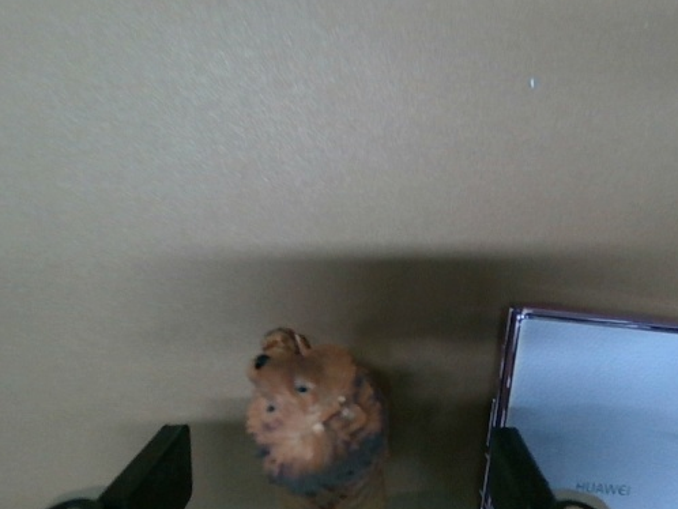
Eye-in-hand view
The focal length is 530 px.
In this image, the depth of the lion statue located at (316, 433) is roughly 12.9 cm.
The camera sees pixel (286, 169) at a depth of 18.1 cm.
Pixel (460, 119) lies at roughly 17.8 cm from the camera.
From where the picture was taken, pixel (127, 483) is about 12.3 cm away.
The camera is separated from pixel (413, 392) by 19.0 cm.
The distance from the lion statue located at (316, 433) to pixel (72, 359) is 10.7 cm.
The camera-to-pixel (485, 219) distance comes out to 18.2 cm.
